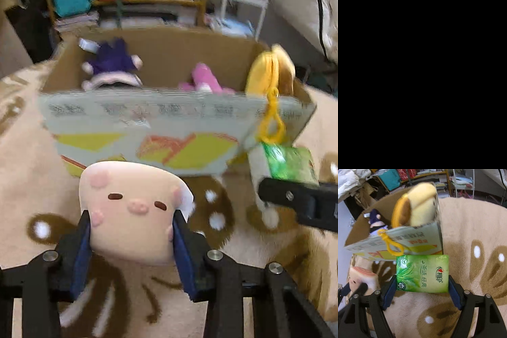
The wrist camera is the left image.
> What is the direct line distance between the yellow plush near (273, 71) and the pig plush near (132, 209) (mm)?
173 millimeters
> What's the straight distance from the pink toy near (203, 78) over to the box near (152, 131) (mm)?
130 millimeters
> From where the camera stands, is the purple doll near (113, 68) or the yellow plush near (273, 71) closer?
the yellow plush
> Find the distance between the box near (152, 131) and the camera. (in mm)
172 millimeters
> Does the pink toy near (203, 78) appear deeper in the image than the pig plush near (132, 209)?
yep
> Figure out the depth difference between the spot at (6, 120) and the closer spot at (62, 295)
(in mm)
205 millimeters
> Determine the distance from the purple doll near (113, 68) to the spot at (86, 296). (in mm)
250 millimeters
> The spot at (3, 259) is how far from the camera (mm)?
154 millimeters
